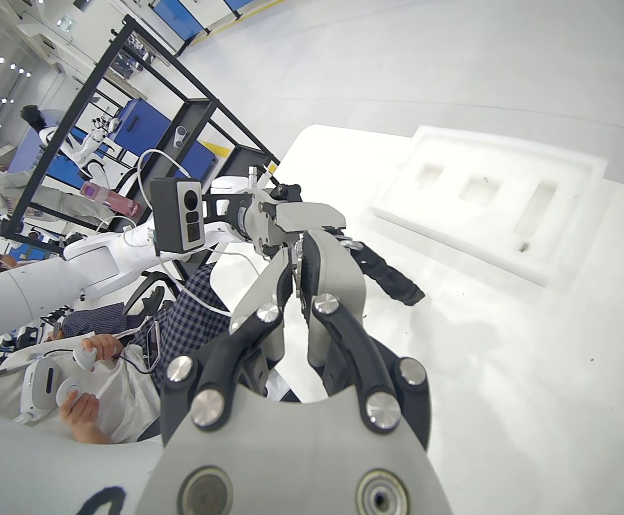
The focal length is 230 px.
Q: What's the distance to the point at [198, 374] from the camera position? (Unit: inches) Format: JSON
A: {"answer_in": 3}
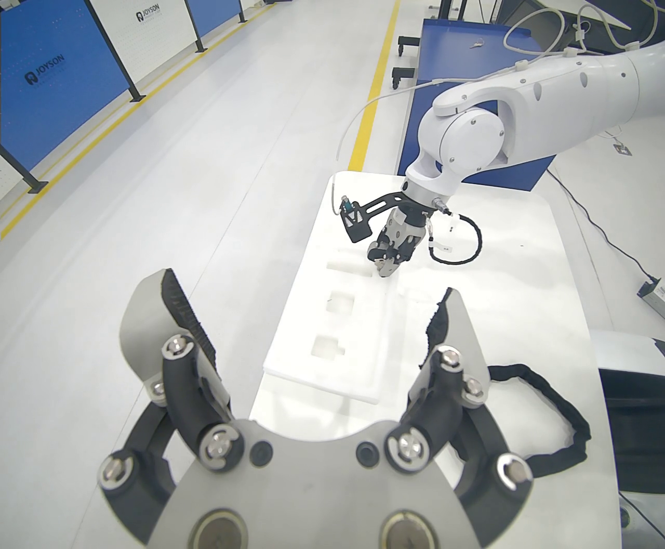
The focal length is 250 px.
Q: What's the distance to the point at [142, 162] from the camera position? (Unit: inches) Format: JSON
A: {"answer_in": 75}
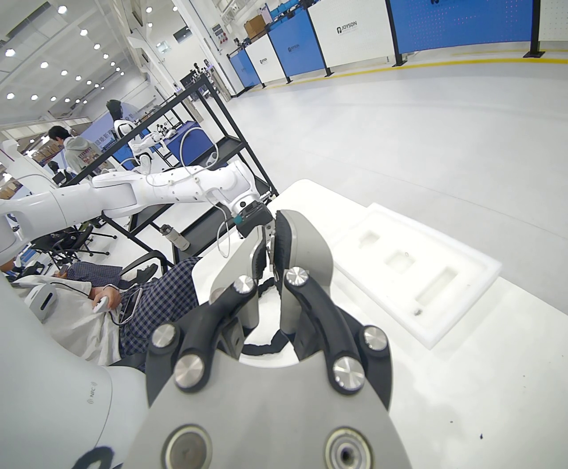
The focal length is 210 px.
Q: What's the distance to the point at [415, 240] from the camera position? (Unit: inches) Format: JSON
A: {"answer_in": 19}
